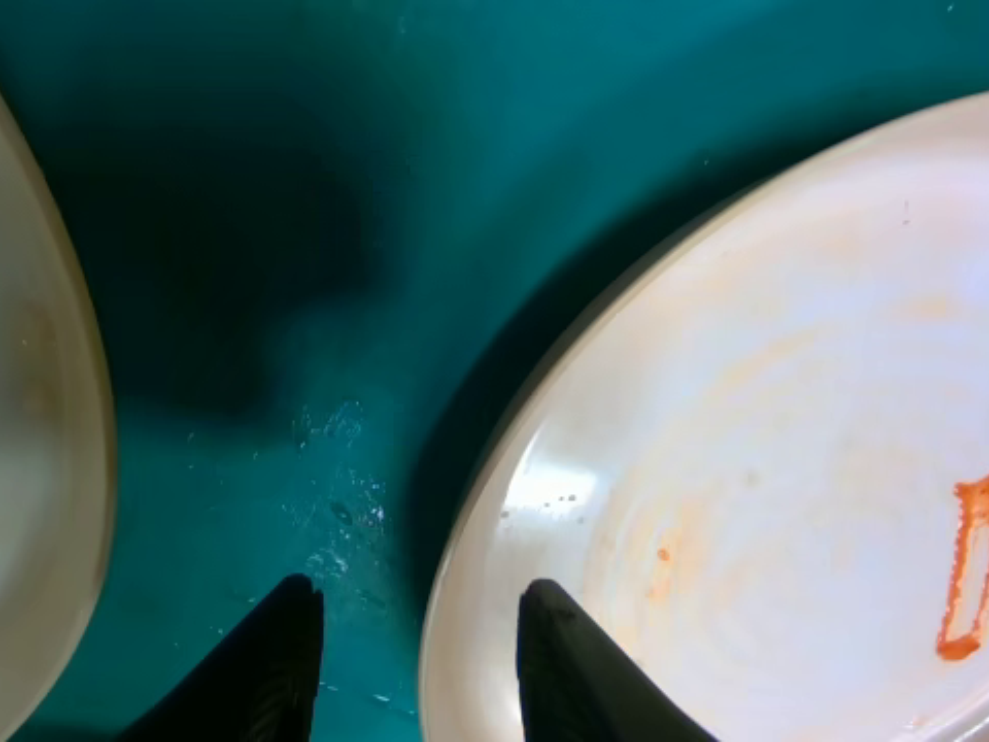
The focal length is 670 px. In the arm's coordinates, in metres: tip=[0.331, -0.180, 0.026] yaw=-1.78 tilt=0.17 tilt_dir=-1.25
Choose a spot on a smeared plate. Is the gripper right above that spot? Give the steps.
Smeared plate: pixel (790, 454)
Going straight down, the gripper lands at: (392, 500)
Gap right in the image ≈ 0.076 m
Gap up in the image ≈ 0.006 m
Image right, in the arm's axes = (cos(yaw), sin(yaw)) = (cos(-1.78), sin(-1.78)) = (-0.208, -0.978)
Image up, in the arm's axes = (-sin(yaw), cos(yaw)) = (0.978, -0.208)
Move = gap right × image right + gap up × image up = 0.076 × (-0.208, -0.978) + 0.006 × (0.978, -0.208) = (-0.010, -0.076) m
Target = tip + move = (0.331, -0.180) + (-0.010, -0.076) = (0.321, -0.256) m
Length of the move = √((-0.010)² + (-0.076)²) = 0.077 m
Lined up (within 0.02 m)? 0.077 ≥ 0.02, so no
